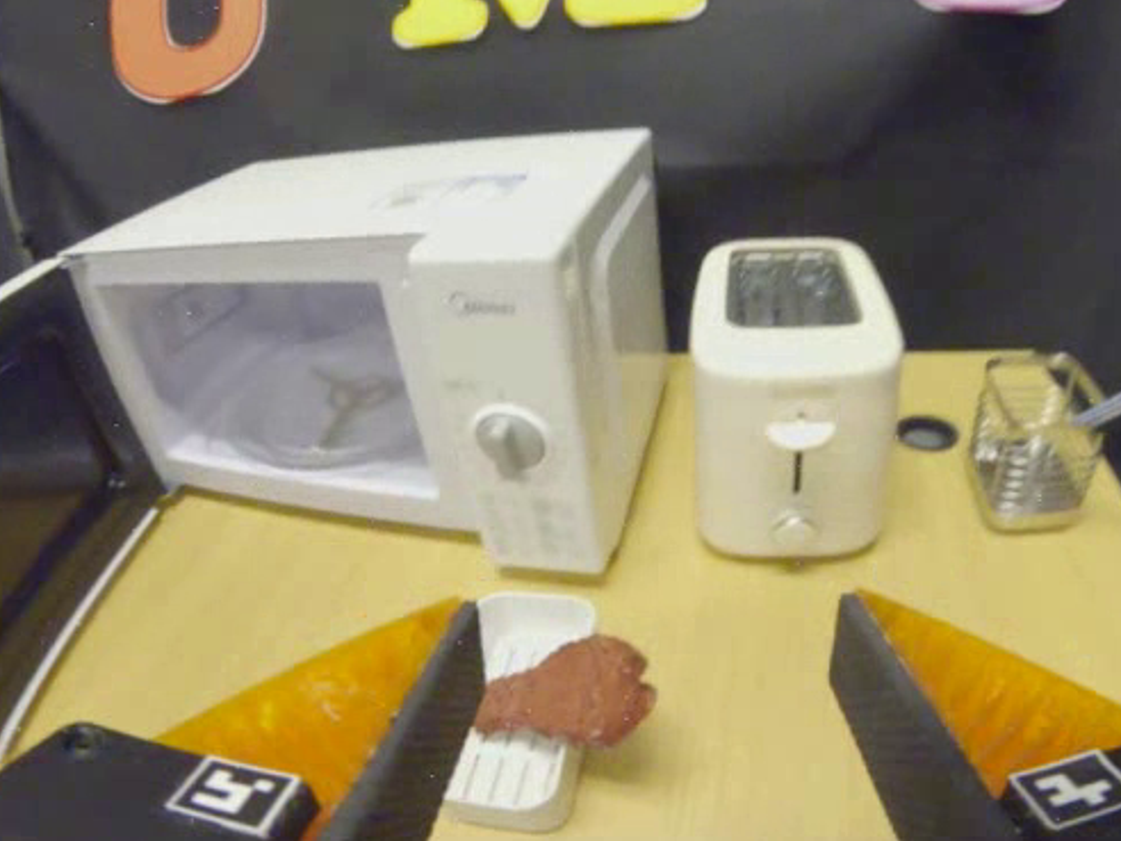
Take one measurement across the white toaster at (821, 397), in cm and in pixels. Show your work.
Actual size ≈ 11.4 cm
Opposite edges: (696, 397), (896, 397)
Apparent size = 896 − 696 = 200 px
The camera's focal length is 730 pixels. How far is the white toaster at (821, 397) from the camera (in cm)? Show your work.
Depth = focal length × actual size / apparent size = 730 × 11.4 / 200 = 41.6 cm
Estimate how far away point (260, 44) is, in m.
0.75
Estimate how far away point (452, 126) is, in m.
0.78
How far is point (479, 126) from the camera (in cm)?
77.6
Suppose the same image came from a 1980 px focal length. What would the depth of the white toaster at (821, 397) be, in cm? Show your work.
Depth = focal length × actual size / apparent size = 1980 × 11.4 / 200 = 112.9 cm
